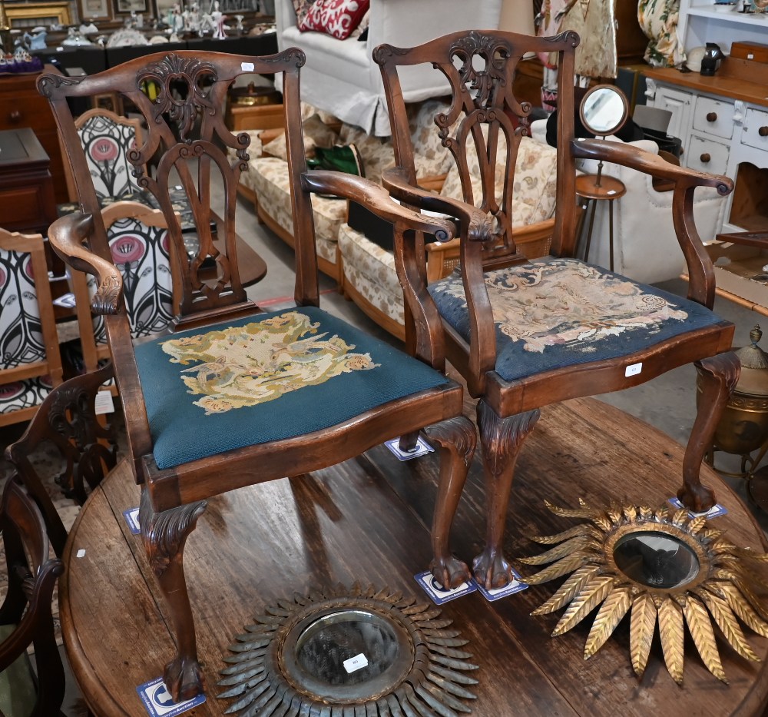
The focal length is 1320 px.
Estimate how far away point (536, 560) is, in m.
2.199
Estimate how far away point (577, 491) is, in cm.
240.6
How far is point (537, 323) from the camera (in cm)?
232.6
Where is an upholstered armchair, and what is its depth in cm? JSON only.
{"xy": [554, 292], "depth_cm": 245.6}
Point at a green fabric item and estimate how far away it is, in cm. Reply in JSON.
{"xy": [338, 159], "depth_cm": 489.9}
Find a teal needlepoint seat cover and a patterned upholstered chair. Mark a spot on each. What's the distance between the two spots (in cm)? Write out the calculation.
Teal needlepoint seat cover: at (267, 380), depth ≈ 215.7 cm
Patterned upholstered chair: at (240, 348), depth ≈ 227.4 cm
Offset across the image ≈ 7.8 cm
Depth offset = 227.4 - 215.7 = 11.7 cm
Straight-line distance = sqrt(offset across the image^2 + depth offset^2) = sqrt(7.8^2 + 11.7^2) = 14.1 cm
